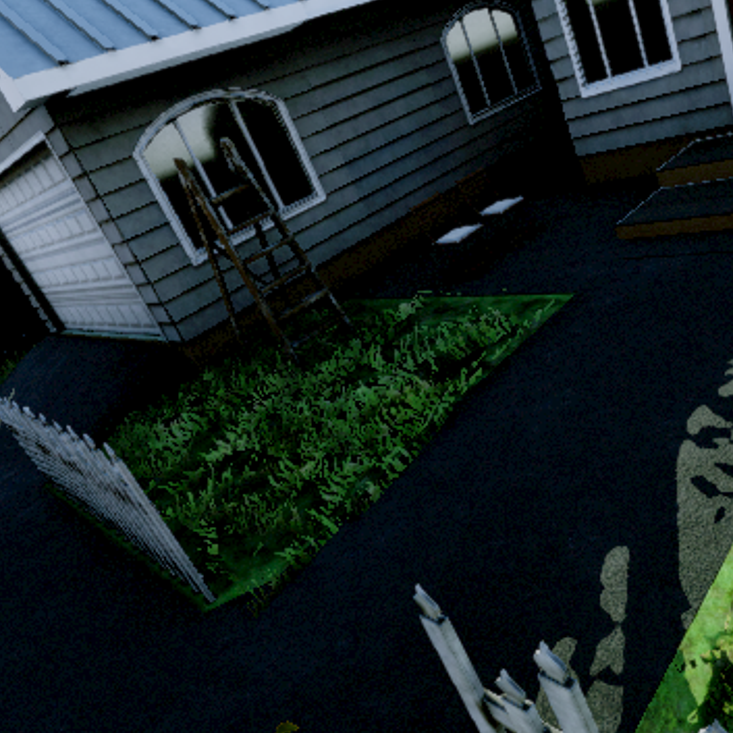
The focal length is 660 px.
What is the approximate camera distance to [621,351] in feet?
14.4

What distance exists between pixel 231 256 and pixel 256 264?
1.81 m

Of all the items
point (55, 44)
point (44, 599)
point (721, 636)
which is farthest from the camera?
point (55, 44)

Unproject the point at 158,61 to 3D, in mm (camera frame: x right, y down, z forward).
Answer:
(-2047, -3110, 7039)

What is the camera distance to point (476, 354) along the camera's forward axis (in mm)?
5439

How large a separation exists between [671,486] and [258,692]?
2.23m

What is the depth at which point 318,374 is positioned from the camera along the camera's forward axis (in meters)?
6.31

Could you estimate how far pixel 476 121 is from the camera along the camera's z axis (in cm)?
1025

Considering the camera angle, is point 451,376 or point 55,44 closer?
point 451,376

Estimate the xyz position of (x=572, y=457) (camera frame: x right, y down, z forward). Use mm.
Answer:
(1183, 519, 3663)

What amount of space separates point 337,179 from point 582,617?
7195 millimetres

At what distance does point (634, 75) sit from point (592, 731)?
7.67 m

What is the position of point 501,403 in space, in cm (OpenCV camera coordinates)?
(96, 26, 453)

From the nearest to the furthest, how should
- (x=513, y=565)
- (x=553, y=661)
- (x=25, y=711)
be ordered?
(x=553, y=661), (x=513, y=565), (x=25, y=711)

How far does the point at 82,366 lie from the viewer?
30.9 feet

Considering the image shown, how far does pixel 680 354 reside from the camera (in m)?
4.05

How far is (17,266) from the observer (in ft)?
39.4

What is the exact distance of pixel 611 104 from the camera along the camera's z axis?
25.2ft

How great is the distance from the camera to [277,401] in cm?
626

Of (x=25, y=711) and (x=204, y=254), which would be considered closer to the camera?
(x=25, y=711)

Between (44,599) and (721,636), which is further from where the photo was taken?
(44,599)

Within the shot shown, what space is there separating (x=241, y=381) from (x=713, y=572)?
5164 millimetres

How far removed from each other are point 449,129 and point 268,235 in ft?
11.6
